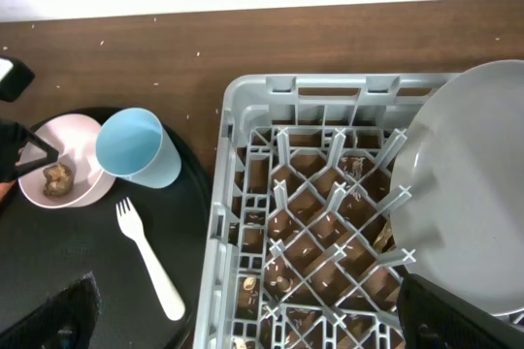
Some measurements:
How far do the arm's fingertips sit from the white fork @ 128,219?
~31.6cm
Along the direction of approach, how far does the small white bowl @ 68,132 lie ahead of the tips?
~32.4cm
How far is the round tray @ 10,262 from my fingertips?
~42.9cm
In this image, is the light blue cup @ 137,155 less than 60cm from the tips of the fingers? (yes/no)
yes
what sideways move puts the gripper in line with the small white bowl @ 68,132?
left by 23.3cm
